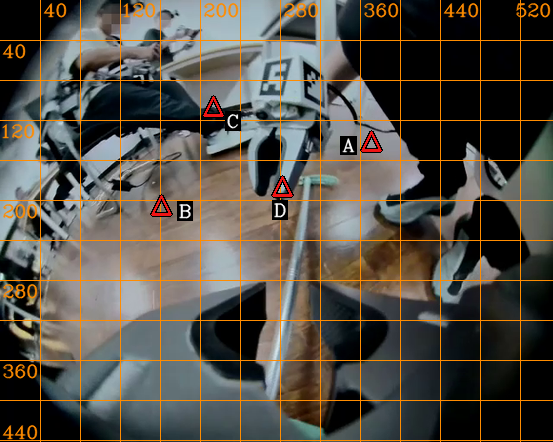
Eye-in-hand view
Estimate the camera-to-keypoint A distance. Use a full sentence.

Along the camera's viewing axis, keypoint A is 680 millimetres out.

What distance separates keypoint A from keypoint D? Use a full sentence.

Taking depth into account, keypoint A and keypoint D are 921 millimetres apart.

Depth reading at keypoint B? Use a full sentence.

Relative to the camera, keypoint B sits at a depth of 409 millimetres.

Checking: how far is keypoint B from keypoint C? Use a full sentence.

The Euclidean distance from keypoint B to keypoint C measures 1879 millimetres.

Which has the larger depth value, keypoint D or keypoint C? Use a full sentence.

Between keypoint D and keypoint C, the more distant from the lens is keypoint C.

